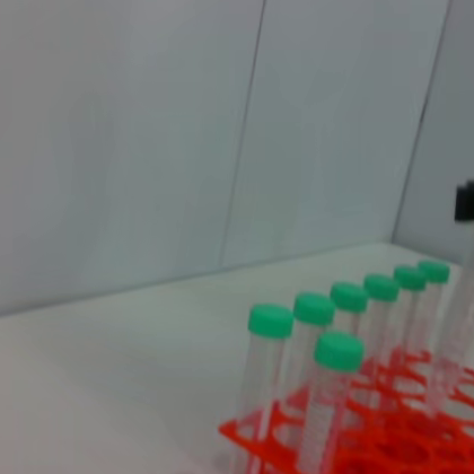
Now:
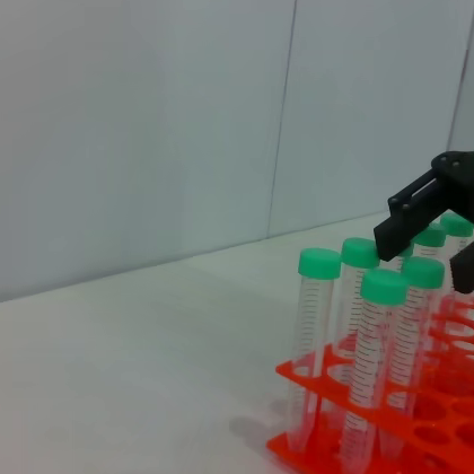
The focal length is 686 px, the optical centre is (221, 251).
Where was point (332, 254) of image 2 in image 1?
[283, 311]
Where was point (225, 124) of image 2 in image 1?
[181, 154]
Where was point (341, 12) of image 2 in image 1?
[304, 48]
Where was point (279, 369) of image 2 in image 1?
[222, 429]
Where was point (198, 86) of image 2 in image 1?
[155, 114]
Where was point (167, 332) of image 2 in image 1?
[110, 373]
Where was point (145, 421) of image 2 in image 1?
out of view
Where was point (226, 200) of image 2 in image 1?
[179, 231]
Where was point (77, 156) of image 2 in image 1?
[24, 182]
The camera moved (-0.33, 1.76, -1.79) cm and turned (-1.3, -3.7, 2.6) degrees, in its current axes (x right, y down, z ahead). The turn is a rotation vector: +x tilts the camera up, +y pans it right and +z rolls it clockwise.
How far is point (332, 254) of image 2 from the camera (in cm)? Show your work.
Match in image 1: (283, 311)
Lens distortion: small
Without the rotation = (283, 311) rotated by (1.3, 3.7, -2.6) degrees = (330, 292)
Parallax in y = 292 - 254 = 38 px
Pixels from centre = 292 - 251 = 41 px
Depth = (focal length * move down - pixels from centre * move ahead) / parallax = (686 * 1.76 - 41 * (-1.79)) / 38 = (1207.36 - (-73.39)) / 38 = 1280.75 / 38 = 33.7 cm
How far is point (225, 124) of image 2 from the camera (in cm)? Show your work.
Match in image 1: (181, 154)
Lens distortion: small
Without the rotation = (181, 154) rotated by (1.3, 3.7, -2.6) degrees = (221, 139)
Parallax in y = 139 - 124 = 15 px
Pixels from centre = 139 - 251 = -112 px
Depth = (focal length * move down - pixels from centre * move ahead) / parallax = (686 * 1.76 - (-112) * (-1.79)) / 15 = (1207.36 - 200.48) / 15 = 1006.88 / 15 = 67.1 cm
